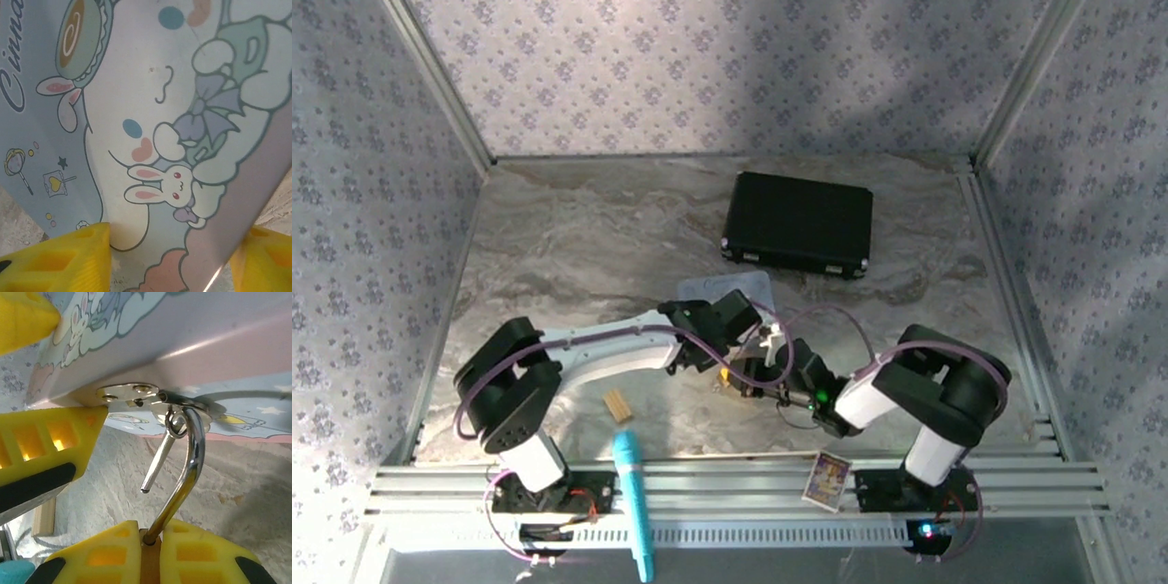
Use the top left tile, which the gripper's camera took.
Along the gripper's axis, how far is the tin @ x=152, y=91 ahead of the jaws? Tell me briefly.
The tin @ x=152, y=91 is 1.4 cm ahead.
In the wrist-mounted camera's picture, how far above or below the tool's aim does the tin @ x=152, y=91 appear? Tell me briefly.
5.3 cm up relative to the gripper axis.
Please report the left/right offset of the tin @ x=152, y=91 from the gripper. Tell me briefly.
0.6 cm to the left, approximately.
